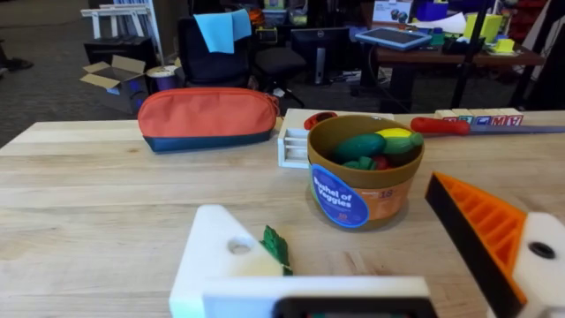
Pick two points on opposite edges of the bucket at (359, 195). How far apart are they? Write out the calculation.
Actual size ≈ 11.6 cm
Edge pixels: (311, 173), (414, 173)
Apparent size = 414 - 311 = 103 px
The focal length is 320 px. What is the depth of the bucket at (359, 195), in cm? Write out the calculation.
Depth = focal length × actual size / apparent size = 320 × 11.6 / 103 = 36.0 cm
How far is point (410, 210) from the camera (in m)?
0.430
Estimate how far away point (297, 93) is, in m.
2.983
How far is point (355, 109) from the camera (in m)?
2.678
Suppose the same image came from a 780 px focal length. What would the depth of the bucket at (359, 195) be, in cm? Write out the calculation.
Depth = focal length × actual size / apparent size = 780 × 11.6 / 103 = 87.8 cm
